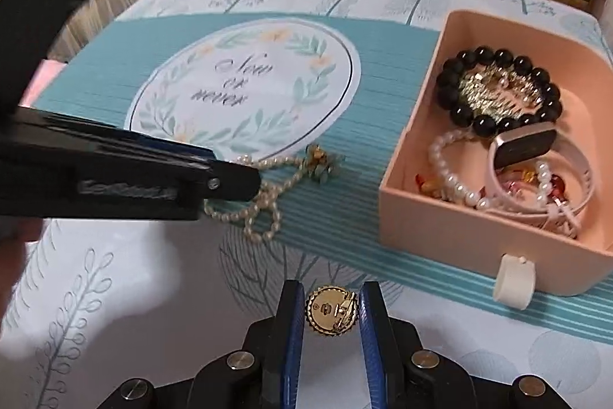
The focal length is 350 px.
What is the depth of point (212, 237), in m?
0.192
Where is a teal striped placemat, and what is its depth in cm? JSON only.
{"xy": [331, 221], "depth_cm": 18.8}
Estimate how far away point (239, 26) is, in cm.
31.9
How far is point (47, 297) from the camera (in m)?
0.182
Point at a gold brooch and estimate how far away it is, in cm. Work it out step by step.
Position in the image: (331, 311)
Opposite edges: (331, 286), (331, 335)
Span in pixels = 335 - 286 = 49 px
Real span ≈ 1.8 cm
Depth = focal length * real span / span in pixels = 350 * 1.8 / 49 = 12.9 cm
